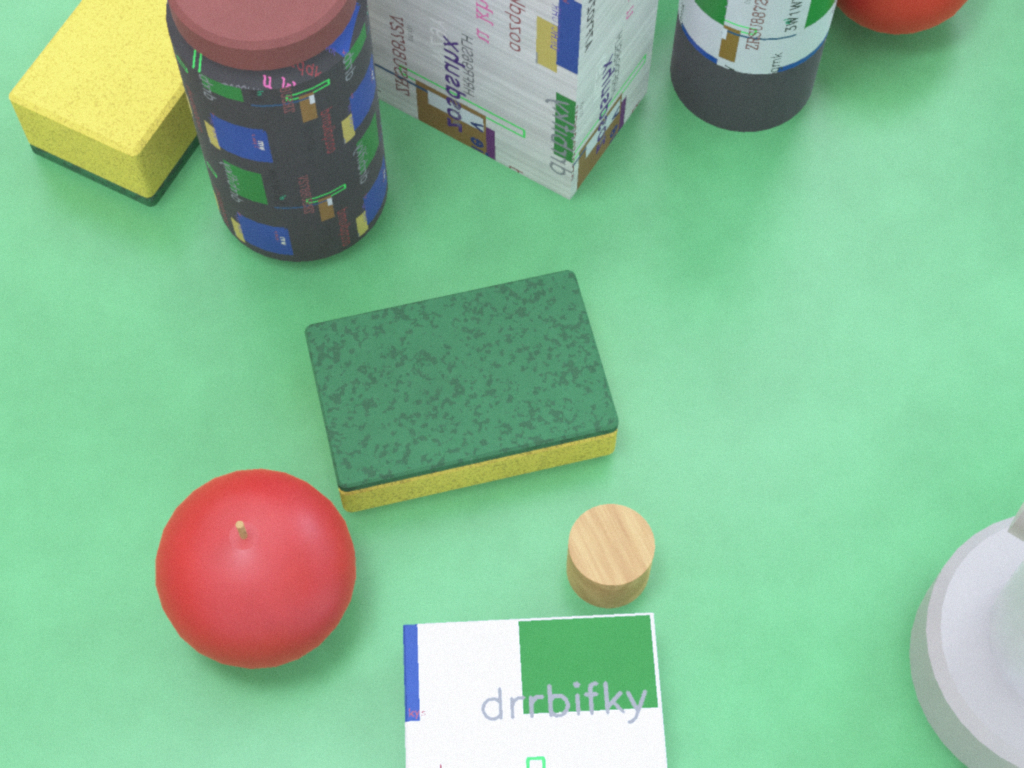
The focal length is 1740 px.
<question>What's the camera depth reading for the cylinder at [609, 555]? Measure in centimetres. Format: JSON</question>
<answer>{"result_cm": 60.2}</answer>
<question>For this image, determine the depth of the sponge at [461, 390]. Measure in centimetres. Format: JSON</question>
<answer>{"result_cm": 62.8}</answer>
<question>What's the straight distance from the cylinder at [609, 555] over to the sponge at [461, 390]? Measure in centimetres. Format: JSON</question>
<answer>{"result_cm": 8.1}</answer>
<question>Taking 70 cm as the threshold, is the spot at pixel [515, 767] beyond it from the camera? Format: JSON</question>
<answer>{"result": false}</answer>
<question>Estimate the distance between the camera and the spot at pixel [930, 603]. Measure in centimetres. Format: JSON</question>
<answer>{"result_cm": 58.8}</answer>
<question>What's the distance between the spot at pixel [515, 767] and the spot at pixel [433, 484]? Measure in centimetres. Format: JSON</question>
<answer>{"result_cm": 11.2}</answer>
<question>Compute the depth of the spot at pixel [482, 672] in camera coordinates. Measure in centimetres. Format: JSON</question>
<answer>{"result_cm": 58.2}</answer>
